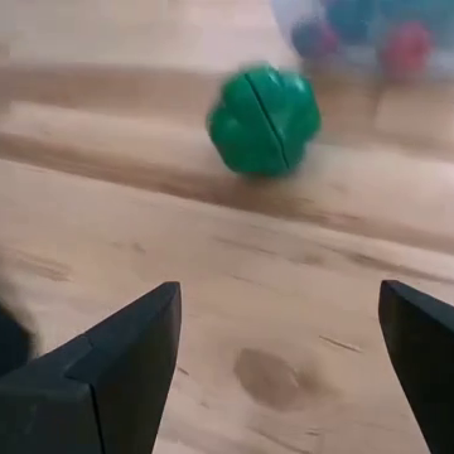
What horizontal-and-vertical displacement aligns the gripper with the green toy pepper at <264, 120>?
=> 0.1 inches to the left and 1.5 inches up
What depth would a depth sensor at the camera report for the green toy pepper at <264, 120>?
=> roughly 6.5 inches
